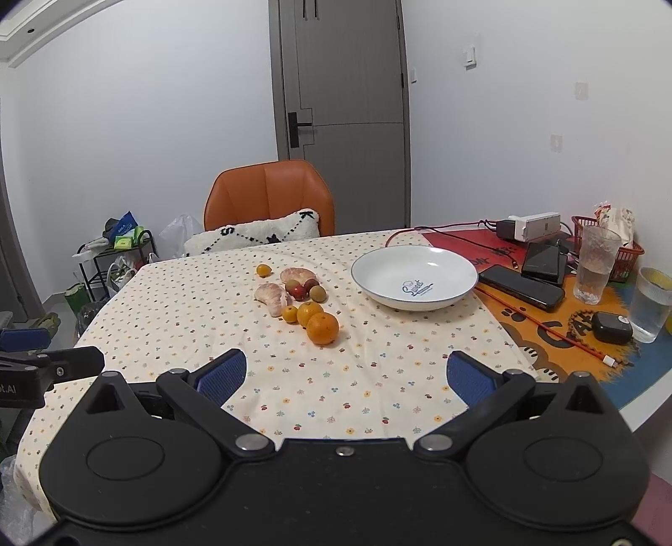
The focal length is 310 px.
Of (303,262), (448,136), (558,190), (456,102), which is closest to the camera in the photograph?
(303,262)

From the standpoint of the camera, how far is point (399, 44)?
1672mm

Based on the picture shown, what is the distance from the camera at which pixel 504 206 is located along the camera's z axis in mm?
1105

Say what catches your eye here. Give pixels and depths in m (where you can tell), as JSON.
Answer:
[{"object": "red basket", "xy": [630, 252]}, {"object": "lone small orange", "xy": [263, 270], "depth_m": 0.592}, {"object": "white bowl", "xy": [454, 269], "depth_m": 0.525}]

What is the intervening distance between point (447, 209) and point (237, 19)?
1.840 m

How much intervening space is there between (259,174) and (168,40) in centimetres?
150.5

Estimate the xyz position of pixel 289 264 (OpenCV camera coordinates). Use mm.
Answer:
(-116, -25, 640)

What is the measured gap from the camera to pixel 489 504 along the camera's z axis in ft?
0.122

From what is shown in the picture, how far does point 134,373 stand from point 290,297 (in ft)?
0.926

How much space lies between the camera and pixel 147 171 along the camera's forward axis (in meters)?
1.774

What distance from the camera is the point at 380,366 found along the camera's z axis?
0.361 metres

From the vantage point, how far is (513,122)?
92.4 centimetres

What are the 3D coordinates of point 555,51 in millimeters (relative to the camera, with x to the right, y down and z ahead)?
(638, -684, 597)

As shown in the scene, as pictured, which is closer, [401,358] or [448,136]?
[401,358]

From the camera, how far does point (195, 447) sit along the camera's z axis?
0.164ft

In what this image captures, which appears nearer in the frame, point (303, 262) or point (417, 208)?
point (303, 262)

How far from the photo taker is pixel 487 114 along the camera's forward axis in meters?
1.070

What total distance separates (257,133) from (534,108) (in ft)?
5.333
